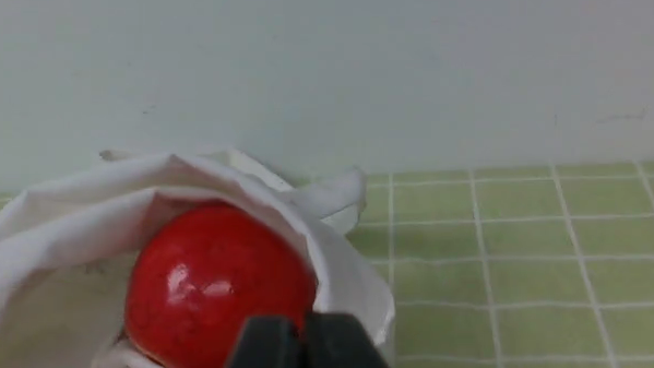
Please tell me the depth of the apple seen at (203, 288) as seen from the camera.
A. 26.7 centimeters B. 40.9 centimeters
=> B
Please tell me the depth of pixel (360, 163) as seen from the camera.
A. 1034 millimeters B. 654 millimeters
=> B
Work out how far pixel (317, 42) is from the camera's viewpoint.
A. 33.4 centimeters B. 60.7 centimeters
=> B
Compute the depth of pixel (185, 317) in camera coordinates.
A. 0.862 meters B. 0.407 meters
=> B
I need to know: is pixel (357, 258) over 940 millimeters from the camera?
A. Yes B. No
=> B
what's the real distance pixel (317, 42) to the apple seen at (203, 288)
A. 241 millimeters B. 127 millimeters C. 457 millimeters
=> A
